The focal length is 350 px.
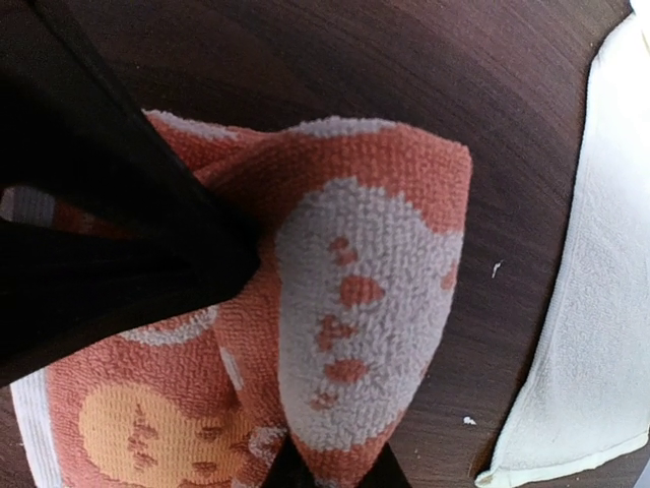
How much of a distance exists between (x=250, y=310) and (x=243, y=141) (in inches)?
1.61

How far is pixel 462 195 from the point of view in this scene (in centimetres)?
6.3

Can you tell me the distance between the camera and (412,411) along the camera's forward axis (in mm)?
122

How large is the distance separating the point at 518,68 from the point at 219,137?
0.133 m

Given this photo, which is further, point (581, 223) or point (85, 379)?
point (581, 223)

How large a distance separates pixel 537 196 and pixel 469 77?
5.9 centimetres

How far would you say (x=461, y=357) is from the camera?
0.126 meters

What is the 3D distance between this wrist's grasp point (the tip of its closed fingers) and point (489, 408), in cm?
8.4

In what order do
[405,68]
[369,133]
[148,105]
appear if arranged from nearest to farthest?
[369,133]
[148,105]
[405,68]

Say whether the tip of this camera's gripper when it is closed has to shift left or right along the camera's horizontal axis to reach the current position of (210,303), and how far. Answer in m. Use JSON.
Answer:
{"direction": "left", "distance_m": 0.030}

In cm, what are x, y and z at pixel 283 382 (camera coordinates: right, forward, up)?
(-0.9, 6.2, -2.7)

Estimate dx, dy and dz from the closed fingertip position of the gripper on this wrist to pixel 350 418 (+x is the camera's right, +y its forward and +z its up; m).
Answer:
(0.002, -0.036, 0.023)

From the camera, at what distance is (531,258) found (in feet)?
0.436

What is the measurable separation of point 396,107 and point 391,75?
0.040ft

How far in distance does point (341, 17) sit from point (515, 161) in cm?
9.0

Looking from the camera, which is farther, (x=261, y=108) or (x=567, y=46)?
(x=567, y=46)

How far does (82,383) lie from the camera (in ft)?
0.242

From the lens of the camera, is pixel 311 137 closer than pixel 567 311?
Yes

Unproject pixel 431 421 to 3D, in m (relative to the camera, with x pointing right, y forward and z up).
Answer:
(0.042, 0.125, -0.074)

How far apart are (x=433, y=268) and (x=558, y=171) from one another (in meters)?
0.124

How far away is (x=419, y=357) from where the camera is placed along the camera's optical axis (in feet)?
0.198

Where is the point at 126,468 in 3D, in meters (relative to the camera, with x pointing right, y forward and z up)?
(-0.064, 0.079, -0.071)

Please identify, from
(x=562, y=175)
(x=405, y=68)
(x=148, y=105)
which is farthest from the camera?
(x=562, y=175)

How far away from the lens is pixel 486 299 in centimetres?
12.7

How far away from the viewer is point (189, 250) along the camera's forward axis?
5.7cm

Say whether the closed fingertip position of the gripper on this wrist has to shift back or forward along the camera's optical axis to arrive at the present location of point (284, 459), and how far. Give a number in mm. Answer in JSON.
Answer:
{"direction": "back", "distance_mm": 31}

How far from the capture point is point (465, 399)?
128 mm
